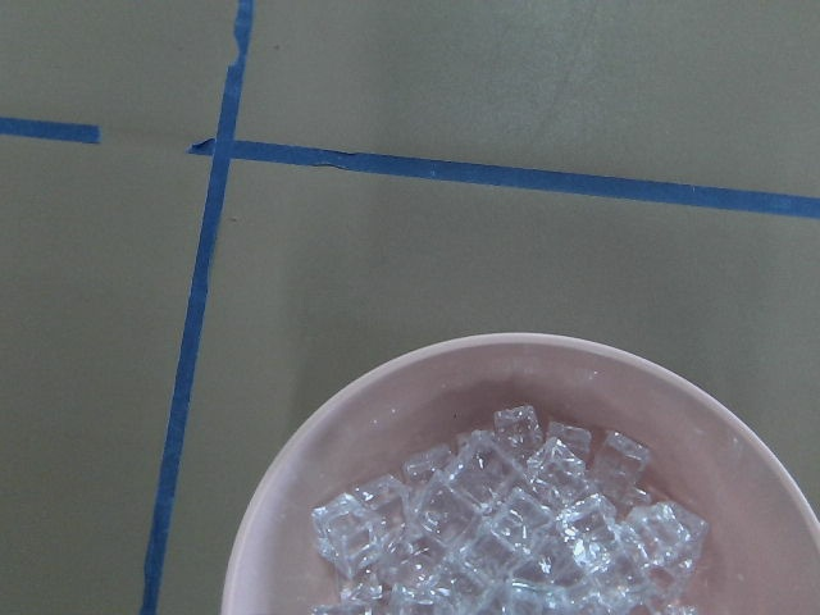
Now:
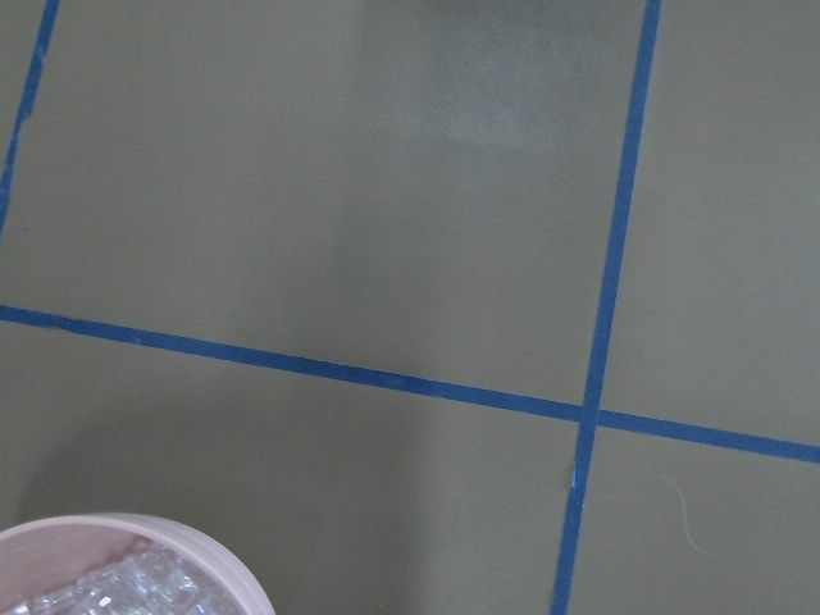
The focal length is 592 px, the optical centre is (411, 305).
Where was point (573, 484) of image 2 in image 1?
out of view
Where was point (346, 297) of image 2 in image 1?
[707, 100]
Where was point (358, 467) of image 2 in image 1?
[741, 313]
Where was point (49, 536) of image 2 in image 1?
[429, 377]
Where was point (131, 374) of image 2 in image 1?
[432, 214]
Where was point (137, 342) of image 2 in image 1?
[437, 174]
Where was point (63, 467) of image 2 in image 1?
[354, 331]
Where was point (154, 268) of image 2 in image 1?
[450, 81]
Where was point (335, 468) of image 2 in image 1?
[710, 316]
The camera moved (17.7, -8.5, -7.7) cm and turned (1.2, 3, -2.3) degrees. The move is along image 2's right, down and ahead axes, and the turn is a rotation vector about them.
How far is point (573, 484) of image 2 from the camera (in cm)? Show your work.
Same point in image 1: out of view, so can't triangulate
Depth ≈ 36.3 cm
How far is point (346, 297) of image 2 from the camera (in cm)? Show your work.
Same point in image 1: (707, 100)
Lens distortion: small
Without the rotation = (707, 100) rotated by (-1.2, -3, 2.3) degrees = (675, 130)
Disparity in x = 675 − 346 = 329 px
Pixels from centre = 675 − 411 = 264 px
Depth = (focal length × move right − pixels from centre × move ahead) ÷ disparity = (592 × 17.7 − 264 × (-7.7)) ÷ 329 = (10478.4 − (-2032.8)) ÷ 329 = 12511.2 ÷ 329 = 38.0 cm
